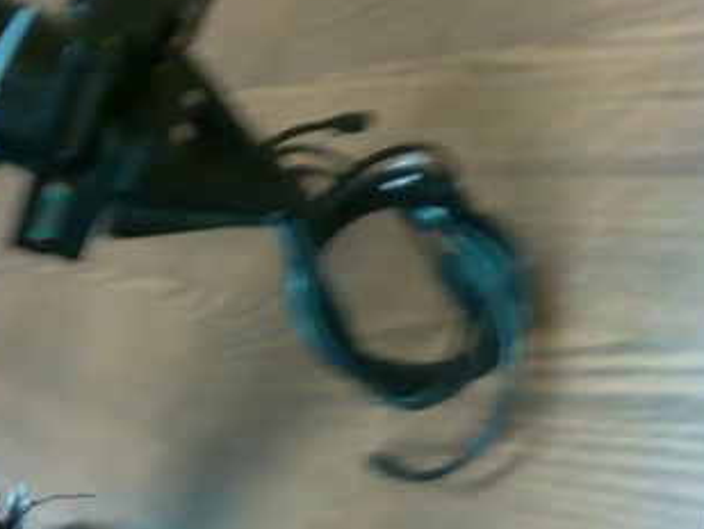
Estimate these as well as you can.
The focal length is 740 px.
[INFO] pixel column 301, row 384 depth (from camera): 0.47m
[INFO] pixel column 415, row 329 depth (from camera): 0.42m
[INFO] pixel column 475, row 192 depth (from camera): 0.42m
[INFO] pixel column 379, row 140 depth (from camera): 0.48m
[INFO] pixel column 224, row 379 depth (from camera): 0.52m
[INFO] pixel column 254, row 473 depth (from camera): 0.47m
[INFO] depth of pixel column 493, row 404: 0.38m
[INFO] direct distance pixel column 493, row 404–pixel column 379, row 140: 0.19m
